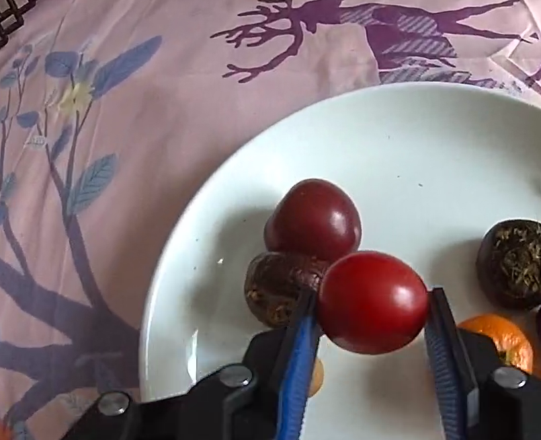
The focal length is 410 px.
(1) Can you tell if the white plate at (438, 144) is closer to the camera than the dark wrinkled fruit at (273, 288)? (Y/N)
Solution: N
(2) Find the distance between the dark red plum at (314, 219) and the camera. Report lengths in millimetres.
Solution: 159 millimetres
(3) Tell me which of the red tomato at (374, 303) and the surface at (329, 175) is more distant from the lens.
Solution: The surface at (329, 175)
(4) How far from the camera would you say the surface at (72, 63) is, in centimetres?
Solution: 29.5 centimetres
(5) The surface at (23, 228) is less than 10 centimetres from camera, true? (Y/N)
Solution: N
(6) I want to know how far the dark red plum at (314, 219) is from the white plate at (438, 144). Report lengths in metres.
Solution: 0.085 metres
